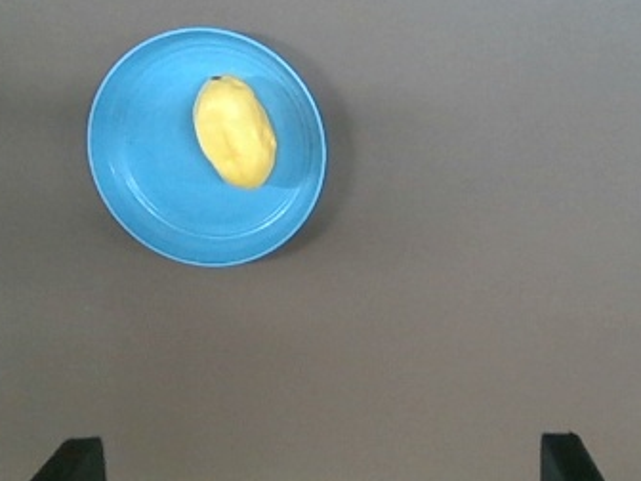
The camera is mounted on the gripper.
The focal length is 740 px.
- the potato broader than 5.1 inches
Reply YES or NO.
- NO
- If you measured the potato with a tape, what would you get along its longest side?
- about 3.4 inches
